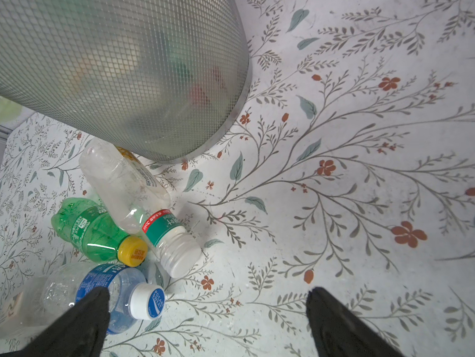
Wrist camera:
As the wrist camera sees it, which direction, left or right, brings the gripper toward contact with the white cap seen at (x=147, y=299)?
Left.

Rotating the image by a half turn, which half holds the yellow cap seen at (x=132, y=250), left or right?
Right.

